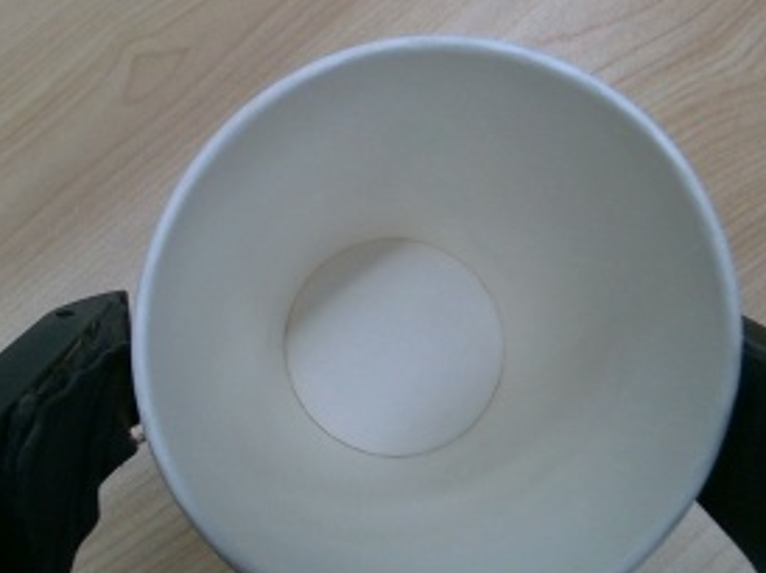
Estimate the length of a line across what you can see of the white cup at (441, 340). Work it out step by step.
Physical size ≈ 6.7 cm
Edge pixels: (155, 245), (723, 434)
Size in the image = √((723 − 155)² + (434 − 245)²) = 599 px
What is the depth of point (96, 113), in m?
0.162
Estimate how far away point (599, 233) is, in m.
0.081
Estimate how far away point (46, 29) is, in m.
0.165
